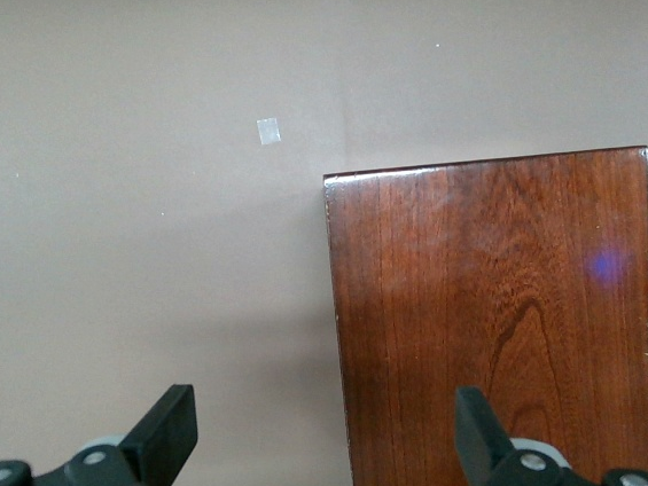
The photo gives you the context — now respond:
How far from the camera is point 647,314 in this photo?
14.00 inches

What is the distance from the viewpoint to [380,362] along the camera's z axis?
0.354 m

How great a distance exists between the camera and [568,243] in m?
0.351

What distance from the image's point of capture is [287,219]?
55.5cm

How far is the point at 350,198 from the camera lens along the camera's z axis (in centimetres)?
34.6

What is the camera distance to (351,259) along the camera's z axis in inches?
13.72

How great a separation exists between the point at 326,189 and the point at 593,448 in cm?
31.0

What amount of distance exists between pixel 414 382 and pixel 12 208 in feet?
1.721

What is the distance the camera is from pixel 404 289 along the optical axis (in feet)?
1.149

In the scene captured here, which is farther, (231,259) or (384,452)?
(231,259)

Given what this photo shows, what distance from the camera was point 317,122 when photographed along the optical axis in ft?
1.794

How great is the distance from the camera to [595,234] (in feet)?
1.150

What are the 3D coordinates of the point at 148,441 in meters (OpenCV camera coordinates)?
(-0.048, 0.055, 0.120)

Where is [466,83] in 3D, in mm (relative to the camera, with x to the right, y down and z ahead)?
(173, -195, 546)

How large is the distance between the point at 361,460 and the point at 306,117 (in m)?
0.385

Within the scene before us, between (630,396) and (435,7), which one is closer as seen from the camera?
(630,396)

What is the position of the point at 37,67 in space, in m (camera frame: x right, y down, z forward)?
(-0.345, -0.212, 0.539)

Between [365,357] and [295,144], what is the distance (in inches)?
11.62

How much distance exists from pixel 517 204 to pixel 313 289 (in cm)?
28.4

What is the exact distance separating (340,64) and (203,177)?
215mm

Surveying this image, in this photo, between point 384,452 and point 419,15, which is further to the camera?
point 419,15
